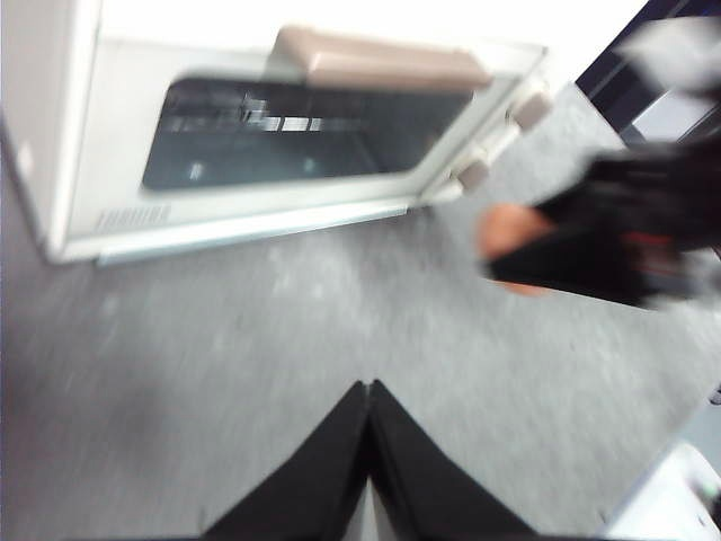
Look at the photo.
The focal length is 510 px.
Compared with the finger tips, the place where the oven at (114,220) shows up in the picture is higher.
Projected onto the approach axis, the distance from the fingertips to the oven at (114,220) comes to 17.1cm.
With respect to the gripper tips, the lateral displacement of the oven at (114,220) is 14.2cm left.
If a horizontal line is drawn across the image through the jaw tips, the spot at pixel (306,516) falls below it.
